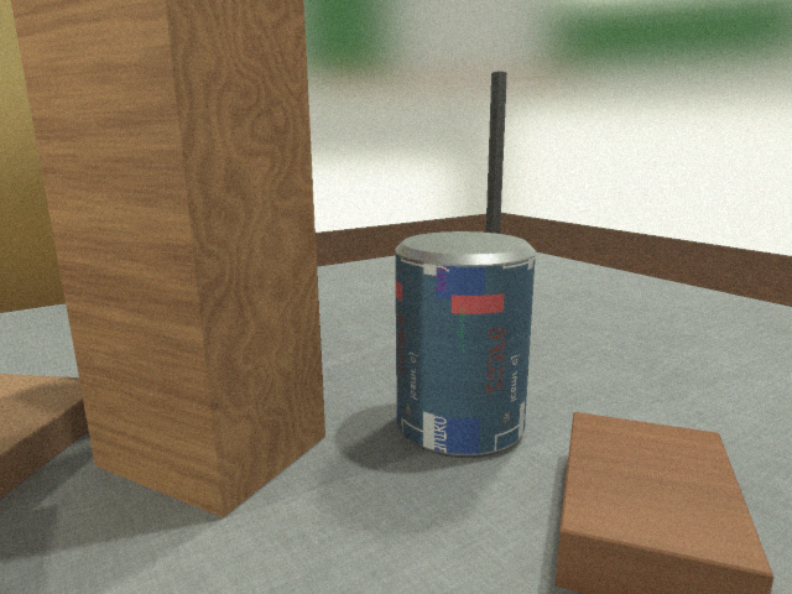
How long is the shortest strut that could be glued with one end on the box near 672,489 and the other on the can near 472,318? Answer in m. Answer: ~0.03 metres
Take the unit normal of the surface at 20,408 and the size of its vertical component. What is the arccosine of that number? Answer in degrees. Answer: ~0°
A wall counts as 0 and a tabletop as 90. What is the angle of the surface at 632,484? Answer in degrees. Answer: ~90°
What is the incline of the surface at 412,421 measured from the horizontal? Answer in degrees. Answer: ~90°
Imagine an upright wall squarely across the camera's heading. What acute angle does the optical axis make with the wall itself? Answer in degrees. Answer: ~74°
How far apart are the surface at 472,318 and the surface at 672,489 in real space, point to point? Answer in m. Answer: ~0.11 metres
